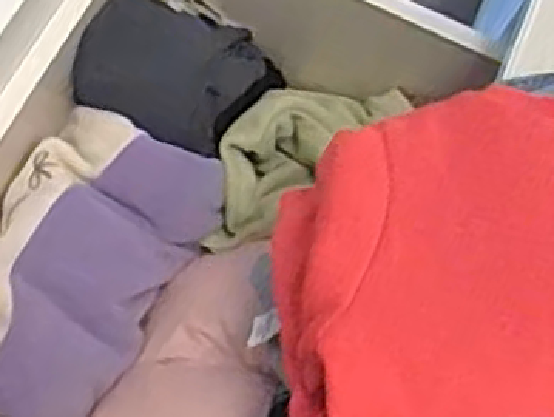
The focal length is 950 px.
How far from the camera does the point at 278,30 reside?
2.734 ft

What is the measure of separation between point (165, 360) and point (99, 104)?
8.40 inches

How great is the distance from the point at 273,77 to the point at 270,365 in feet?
0.906

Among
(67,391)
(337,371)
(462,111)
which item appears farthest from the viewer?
(67,391)

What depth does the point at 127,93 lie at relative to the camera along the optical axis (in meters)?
0.749

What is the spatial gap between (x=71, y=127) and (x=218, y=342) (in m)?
0.213

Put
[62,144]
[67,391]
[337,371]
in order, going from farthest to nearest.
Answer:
[62,144] > [67,391] > [337,371]

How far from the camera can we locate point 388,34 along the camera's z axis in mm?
784

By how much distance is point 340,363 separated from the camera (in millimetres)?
462

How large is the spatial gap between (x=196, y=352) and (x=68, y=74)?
0.253 metres

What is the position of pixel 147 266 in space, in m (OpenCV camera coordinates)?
(-0.096, 0.043, 0.709)

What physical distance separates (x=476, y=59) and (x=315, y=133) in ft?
0.470

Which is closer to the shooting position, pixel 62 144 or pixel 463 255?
pixel 463 255

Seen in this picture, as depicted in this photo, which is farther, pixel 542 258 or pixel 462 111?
pixel 462 111

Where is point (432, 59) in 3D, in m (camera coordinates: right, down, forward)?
(0.130, -0.124, 0.791)

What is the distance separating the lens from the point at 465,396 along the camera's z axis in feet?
1.539

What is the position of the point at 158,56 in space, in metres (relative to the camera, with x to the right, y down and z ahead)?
(-0.095, -0.122, 0.759)

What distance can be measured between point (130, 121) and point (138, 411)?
0.225 metres

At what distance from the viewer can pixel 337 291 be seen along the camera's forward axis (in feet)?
1.633

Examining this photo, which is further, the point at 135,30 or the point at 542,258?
the point at 135,30

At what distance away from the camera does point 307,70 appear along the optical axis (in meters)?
0.860

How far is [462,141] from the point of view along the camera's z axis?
21.04 inches

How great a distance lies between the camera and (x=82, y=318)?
679 mm
